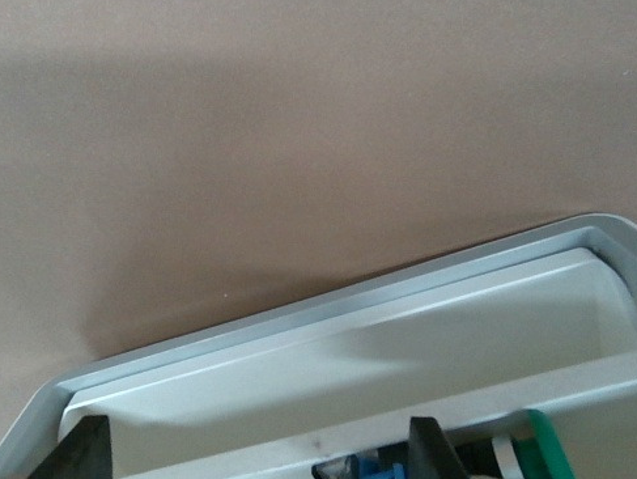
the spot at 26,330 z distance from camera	257 millimetres.
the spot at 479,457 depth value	151 millimetres.
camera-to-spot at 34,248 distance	236 millimetres.
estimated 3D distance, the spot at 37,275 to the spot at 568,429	236 millimetres.
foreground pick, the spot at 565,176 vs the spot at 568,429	The spot at 568,429.
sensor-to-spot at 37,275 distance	243 millimetres.
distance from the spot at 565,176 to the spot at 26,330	270 millimetres.
